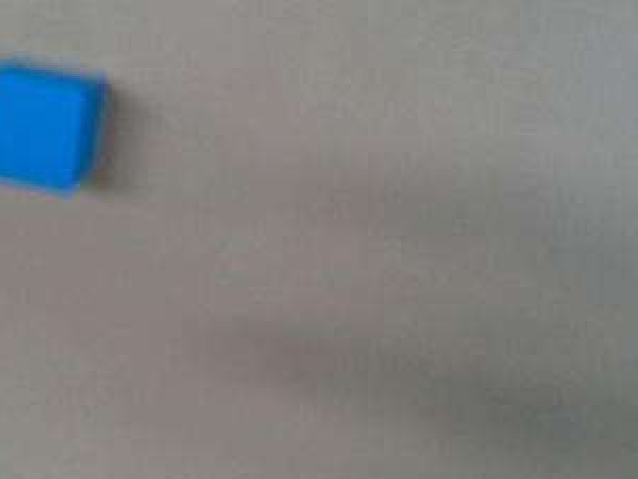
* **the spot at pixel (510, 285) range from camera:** 43.3 centimetres
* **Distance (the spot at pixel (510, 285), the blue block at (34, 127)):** 24.7 centimetres
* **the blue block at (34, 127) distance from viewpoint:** 34.6 centimetres
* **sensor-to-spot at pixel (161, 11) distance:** 38.0 centimetres
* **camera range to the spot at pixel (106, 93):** 38.8 centimetres
